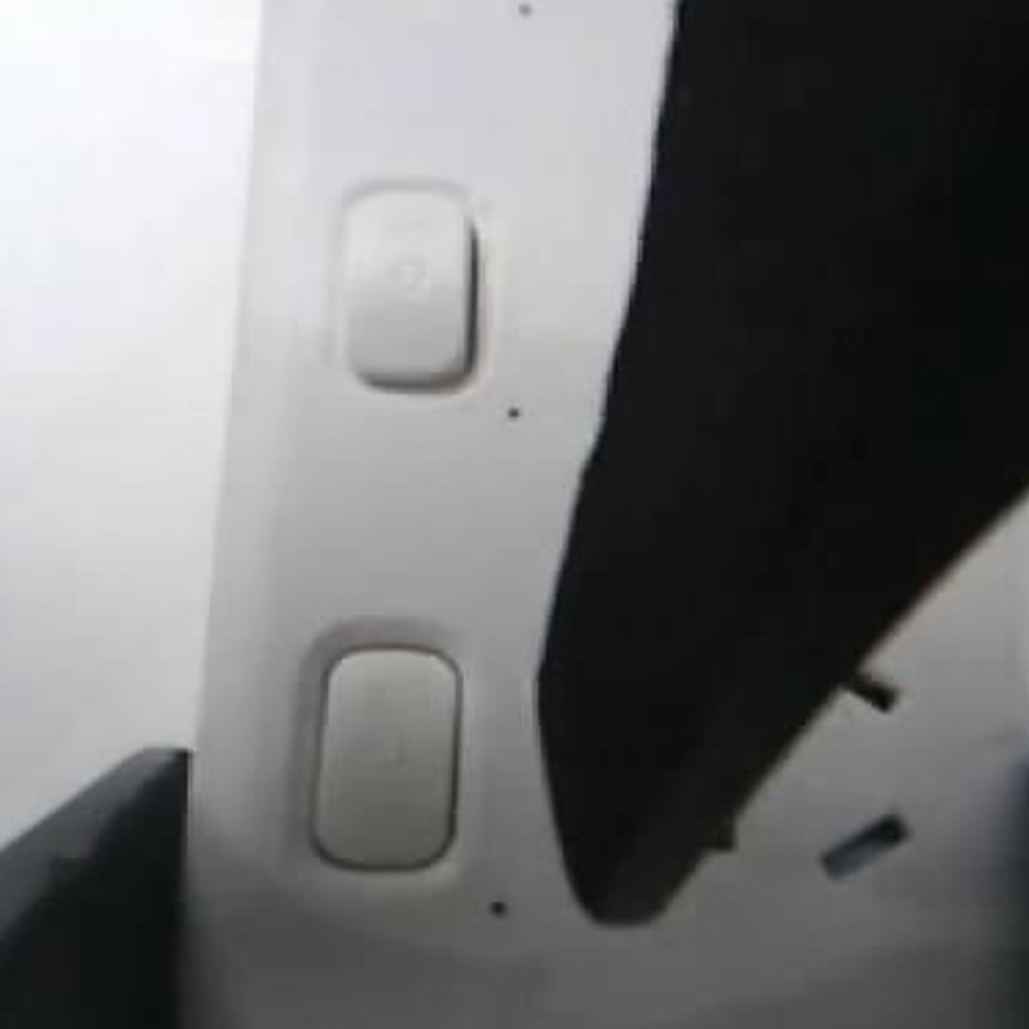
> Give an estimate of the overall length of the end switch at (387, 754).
17 mm
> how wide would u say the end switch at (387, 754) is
11 mm
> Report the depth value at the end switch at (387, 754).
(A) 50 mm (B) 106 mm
(B) 106 mm
